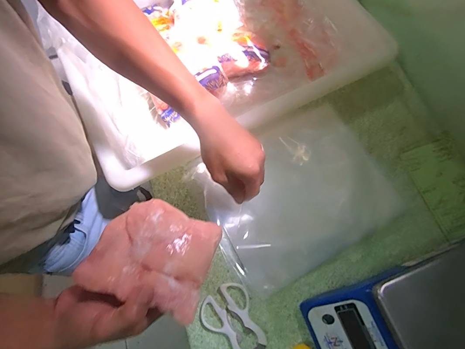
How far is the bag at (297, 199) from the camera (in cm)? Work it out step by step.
Edges: (220, 248), (373, 157)
Actual size: about 32.4 cm
Apparent size = sqrt((373 - 220)^2 + (248 - 157)^2) = 178 px
Focal length: about 280 px
Distance = focal length * actual size / apparent size = 280 * 32.4 / 178 = 51.0 cm
